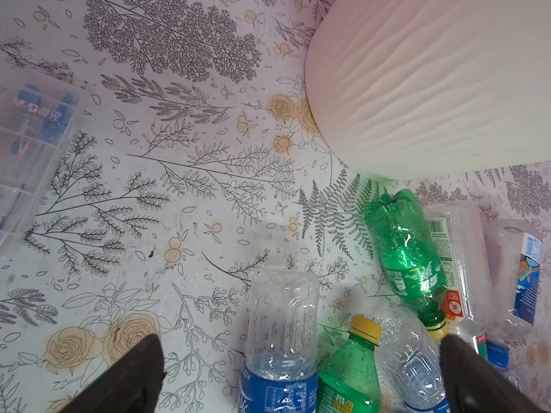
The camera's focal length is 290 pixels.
Query: Whether the green yellow-capped bottle seen at (348, 399) is to the gripper's right. Yes or no?
Result: Yes.
Query: What's the left-right and up-down distance between where the gripper is pointing and the blue-labelled bottle seen at (280, 379), in inches?
Result: left 0.6, down 5.3
Query: how far do I still have to push forward to be even with the red label seen at (451, 305)
I need it in inches. Digits only.
Result: 7.0
Query: What lateral correction lines the TCP up with the red label seen at (451, 305), in inches?
Result: right 6.9
Query: In the wrist image, what vertical offset does the green yellow-capped bottle seen at (348, 399) have from the end effector's pointing axis, in inches?
Result: down 7.0
Query: Along the approach axis, how far is the green yellow-capped bottle seen at (348, 399) ahead of the jaws, in inches? Digits only.
Result: 3.3
